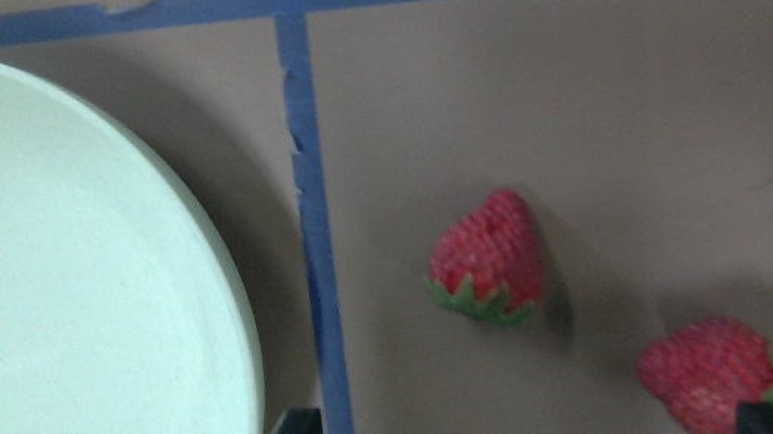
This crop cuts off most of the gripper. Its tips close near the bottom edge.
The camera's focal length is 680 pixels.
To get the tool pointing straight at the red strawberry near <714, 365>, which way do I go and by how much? 1.8 inches right; 0.4 inches up
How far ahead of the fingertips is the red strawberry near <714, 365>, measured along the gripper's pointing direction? ~0.3 inches
